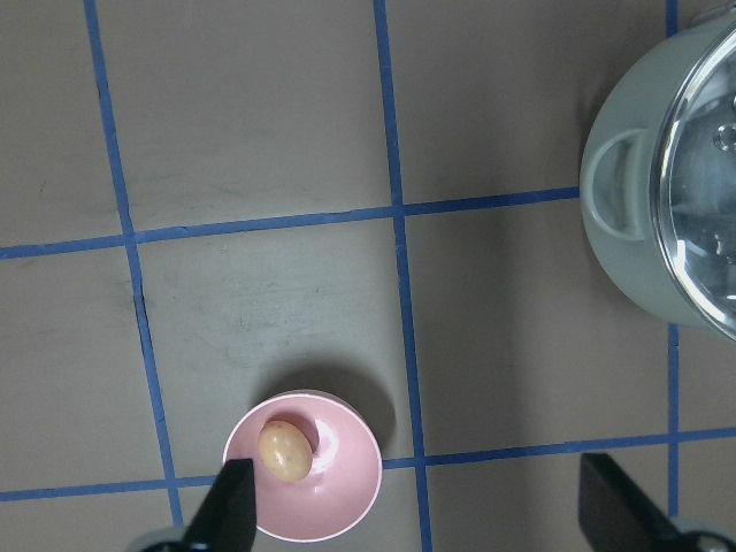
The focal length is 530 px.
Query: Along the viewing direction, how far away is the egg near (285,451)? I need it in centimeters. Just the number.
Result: 46
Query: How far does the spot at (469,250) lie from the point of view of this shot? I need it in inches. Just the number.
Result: 19
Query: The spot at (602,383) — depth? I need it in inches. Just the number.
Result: 19
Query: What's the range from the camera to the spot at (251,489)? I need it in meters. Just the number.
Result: 0.14
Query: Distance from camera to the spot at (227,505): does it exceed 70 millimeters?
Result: yes
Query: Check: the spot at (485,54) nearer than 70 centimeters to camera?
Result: yes
